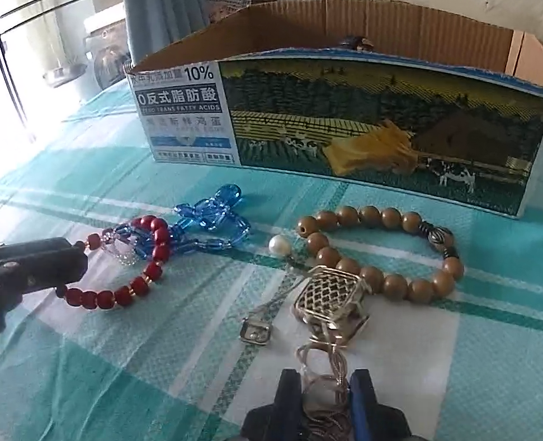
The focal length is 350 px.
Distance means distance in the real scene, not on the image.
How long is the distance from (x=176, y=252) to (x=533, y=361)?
18.6 cm

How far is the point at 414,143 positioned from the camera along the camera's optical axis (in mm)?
174

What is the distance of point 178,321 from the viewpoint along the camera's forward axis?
15.2 cm

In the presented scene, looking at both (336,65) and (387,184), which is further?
(387,184)

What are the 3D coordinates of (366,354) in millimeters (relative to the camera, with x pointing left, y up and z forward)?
(-37, -53, 125)

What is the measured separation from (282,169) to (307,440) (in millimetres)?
169

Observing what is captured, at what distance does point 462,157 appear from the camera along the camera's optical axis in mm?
166

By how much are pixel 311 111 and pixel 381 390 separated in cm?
14.9

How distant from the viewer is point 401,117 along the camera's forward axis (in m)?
0.168

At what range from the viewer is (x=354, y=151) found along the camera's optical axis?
19.6 centimetres

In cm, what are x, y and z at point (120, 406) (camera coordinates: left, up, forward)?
(6.9, -7.5, 12.3)

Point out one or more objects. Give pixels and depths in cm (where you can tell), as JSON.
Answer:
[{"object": "wooden bead bracelet", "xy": [386, 215]}, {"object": "pearl", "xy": [279, 246], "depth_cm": 16.6}, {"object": "gold lattice charm", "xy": [333, 296], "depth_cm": 13.5}]

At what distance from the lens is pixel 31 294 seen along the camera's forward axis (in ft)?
0.605

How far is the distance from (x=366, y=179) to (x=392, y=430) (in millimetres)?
156

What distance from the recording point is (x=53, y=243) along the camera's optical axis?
0.161m

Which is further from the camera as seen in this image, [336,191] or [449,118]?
[336,191]

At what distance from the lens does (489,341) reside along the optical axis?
0.385 ft

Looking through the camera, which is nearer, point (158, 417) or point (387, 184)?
point (158, 417)
